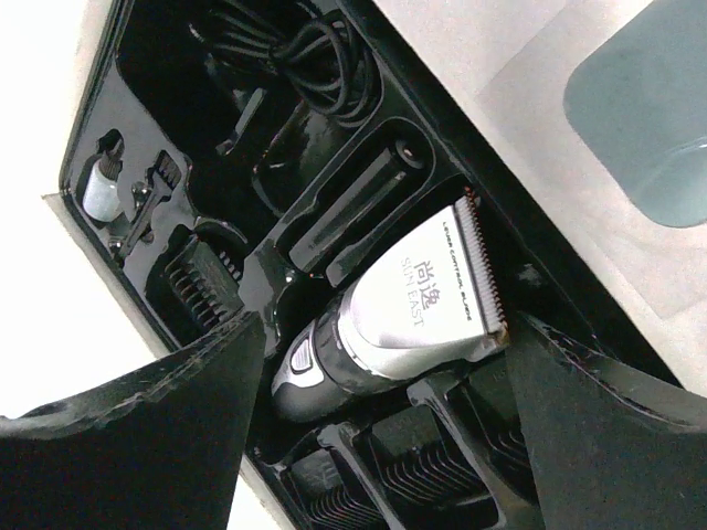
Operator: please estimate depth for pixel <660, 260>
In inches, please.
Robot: 4.1 inches
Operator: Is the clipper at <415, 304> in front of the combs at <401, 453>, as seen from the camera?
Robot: yep
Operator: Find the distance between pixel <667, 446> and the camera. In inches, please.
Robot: 2.4 inches
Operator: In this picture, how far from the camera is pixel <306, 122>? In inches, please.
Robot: 7.9 inches
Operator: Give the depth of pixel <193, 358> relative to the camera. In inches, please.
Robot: 4.1 inches
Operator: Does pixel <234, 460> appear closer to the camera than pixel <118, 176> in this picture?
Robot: yep
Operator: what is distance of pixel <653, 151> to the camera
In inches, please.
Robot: 3.9 inches
